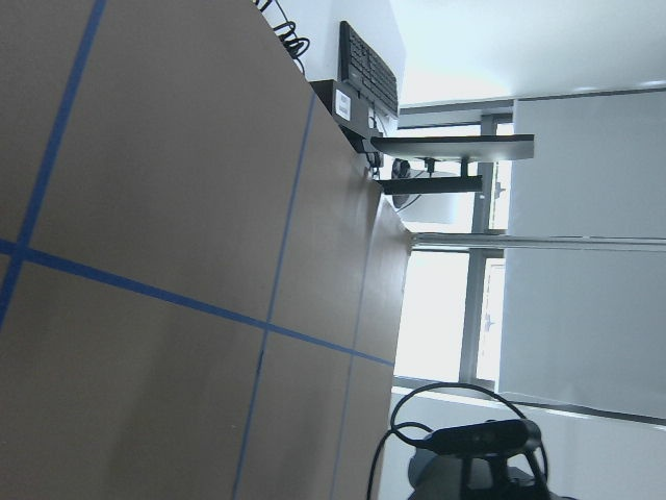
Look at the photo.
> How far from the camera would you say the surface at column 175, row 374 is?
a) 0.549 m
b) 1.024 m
a) 0.549 m
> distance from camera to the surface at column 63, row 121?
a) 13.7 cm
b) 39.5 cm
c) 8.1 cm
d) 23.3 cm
b) 39.5 cm
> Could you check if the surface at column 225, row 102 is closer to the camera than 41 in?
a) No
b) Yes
b) Yes
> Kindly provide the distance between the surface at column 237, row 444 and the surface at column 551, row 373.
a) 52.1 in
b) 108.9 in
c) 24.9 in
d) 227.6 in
a) 52.1 in
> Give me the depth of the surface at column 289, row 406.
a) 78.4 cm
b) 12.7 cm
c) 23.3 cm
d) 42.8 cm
a) 78.4 cm
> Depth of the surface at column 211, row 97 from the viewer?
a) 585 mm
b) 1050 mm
a) 585 mm
